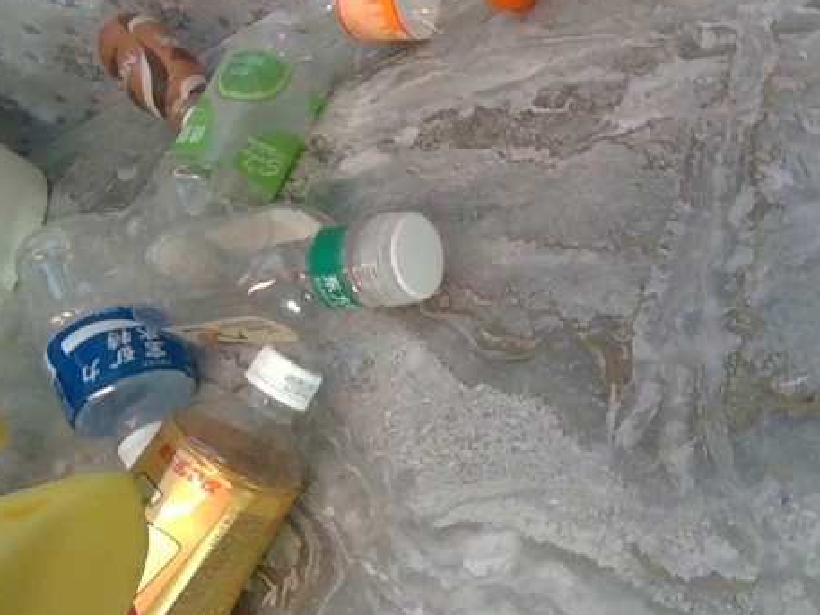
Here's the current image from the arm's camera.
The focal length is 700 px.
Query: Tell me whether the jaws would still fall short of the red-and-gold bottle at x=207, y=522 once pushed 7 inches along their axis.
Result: No.
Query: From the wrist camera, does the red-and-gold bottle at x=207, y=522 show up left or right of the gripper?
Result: Left.
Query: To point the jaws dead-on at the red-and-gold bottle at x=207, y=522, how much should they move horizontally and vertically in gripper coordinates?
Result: Left 4.2 inches and down 5.6 inches.
